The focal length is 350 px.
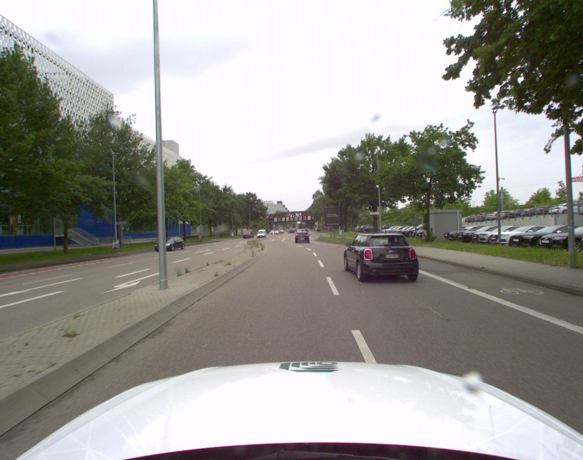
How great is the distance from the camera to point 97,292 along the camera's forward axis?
9744 millimetres

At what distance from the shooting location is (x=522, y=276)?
9.69 metres

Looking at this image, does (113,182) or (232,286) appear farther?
(113,182)

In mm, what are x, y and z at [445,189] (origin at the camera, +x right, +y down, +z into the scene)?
(10493, -2689, 23675)

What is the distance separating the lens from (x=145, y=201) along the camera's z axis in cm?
4575

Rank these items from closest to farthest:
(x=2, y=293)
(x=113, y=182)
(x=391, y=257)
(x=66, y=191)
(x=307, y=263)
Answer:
(x=391, y=257)
(x=2, y=293)
(x=307, y=263)
(x=66, y=191)
(x=113, y=182)

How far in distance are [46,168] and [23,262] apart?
779cm

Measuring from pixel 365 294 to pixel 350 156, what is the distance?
128 feet

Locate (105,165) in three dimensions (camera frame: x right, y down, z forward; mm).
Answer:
(-24734, -8537, 48219)

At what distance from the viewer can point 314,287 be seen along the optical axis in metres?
9.18

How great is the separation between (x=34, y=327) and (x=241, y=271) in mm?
7767

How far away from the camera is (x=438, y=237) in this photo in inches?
1250

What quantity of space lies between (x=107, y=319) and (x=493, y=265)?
39.5 feet

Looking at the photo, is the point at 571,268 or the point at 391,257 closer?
the point at 391,257

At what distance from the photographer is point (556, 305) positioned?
647 centimetres

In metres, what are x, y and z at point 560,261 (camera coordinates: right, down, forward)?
(9.00, 1.03, 11.53)

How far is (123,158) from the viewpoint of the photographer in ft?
146

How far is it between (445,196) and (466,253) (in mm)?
8931

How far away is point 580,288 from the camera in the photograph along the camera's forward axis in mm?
7621

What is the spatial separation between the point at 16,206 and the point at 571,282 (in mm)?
39444

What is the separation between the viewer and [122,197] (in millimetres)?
48806

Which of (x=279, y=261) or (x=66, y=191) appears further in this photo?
(x=66, y=191)

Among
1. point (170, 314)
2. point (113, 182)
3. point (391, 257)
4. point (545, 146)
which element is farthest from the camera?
point (113, 182)
